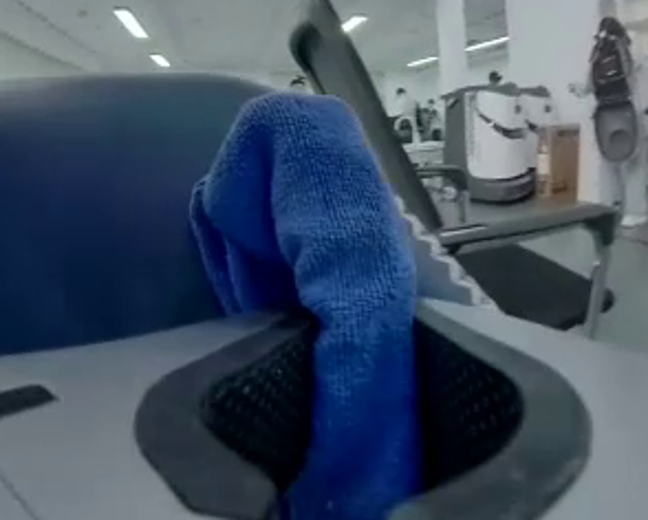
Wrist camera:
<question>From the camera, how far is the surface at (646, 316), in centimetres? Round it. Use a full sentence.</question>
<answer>The estimated depth of the surface at (646, 316) from the camera is 106 cm.</answer>
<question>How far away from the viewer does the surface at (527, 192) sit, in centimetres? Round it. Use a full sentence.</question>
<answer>The distance from the camera to the surface at (527, 192) is 273 cm.</answer>
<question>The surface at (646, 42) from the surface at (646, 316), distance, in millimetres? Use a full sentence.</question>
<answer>Measured in 3D, the distance from the surface at (646, 42) to the surface at (646, 316) is 2487 mm.</answer>
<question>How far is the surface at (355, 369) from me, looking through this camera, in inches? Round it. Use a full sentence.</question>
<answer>In this image, the depth of the surface at (355, 369) is roughly 7 in.</answer>
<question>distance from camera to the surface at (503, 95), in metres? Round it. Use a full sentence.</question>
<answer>In camera coordinates, the surface at (503, 95) has a depth of 2.35 m.</answer>
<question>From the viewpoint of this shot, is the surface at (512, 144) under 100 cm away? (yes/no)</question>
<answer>No</answer>
